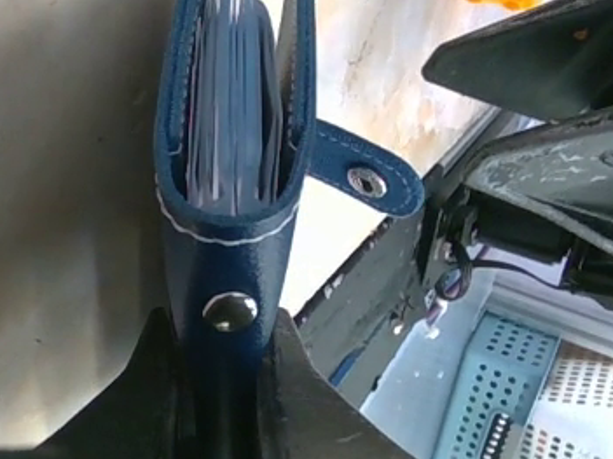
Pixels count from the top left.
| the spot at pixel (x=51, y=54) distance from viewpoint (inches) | 4.6 |
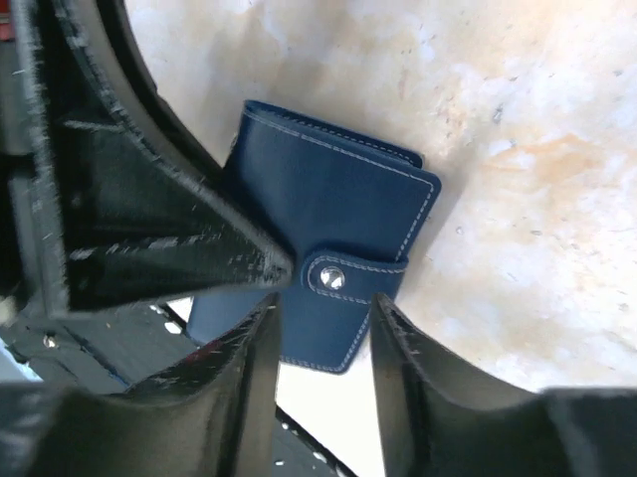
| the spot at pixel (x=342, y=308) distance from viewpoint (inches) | 7.0 |
